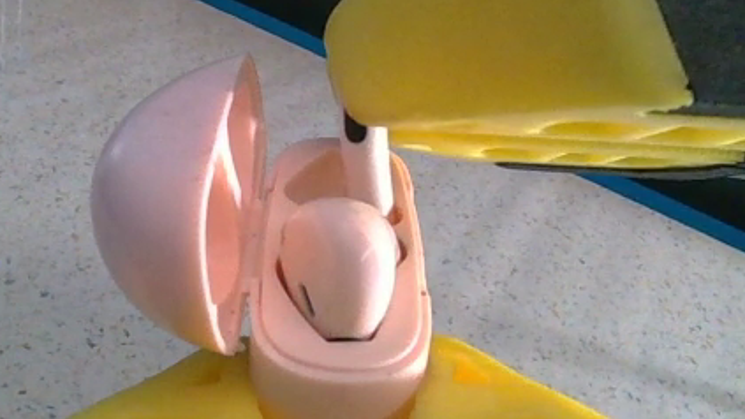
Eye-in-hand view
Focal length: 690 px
- Always grabbing the leftmost remaining item in view, which of the earbud near (339, 247) or the lid gets picked second?
- The earbud
- Once the image is turned upside down by a half-turn rotation, is the earbud near (339, 247) on the left or right of the lid?
- Left
